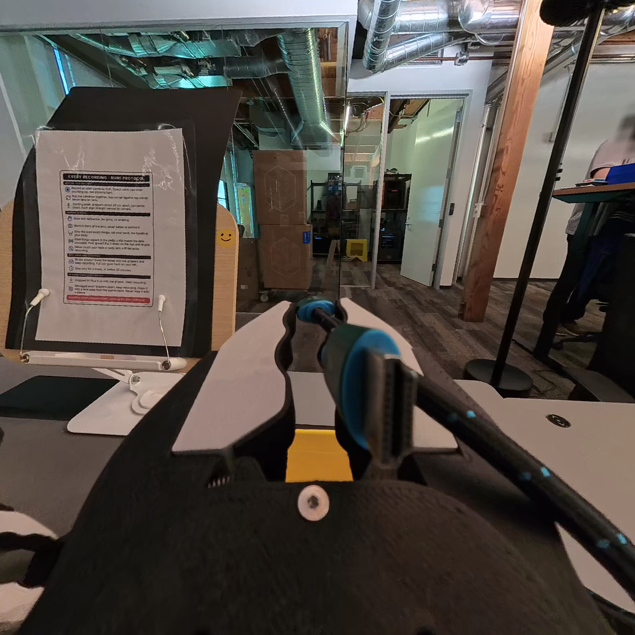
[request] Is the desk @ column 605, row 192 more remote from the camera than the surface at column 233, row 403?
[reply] yes
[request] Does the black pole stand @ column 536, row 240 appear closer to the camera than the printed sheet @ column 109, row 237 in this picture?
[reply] no
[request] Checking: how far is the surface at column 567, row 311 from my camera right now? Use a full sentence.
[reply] The camera's distance to the surface at column 567, row 311 comes out to 2.402 metres.
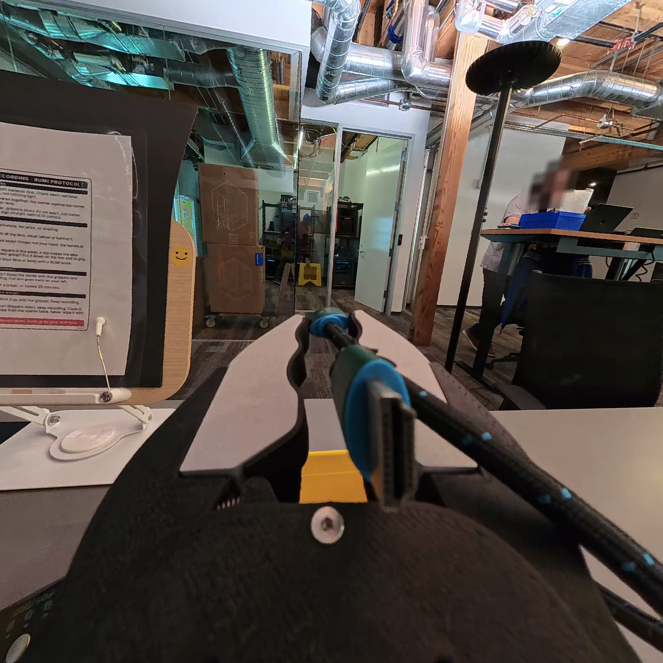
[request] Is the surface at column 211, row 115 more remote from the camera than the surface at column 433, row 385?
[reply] yes
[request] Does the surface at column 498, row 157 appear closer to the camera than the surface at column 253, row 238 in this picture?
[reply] no
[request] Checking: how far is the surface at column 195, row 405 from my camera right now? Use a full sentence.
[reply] The camera's distance to the surface at column 195, row 405 comes out to 0.079 metres.
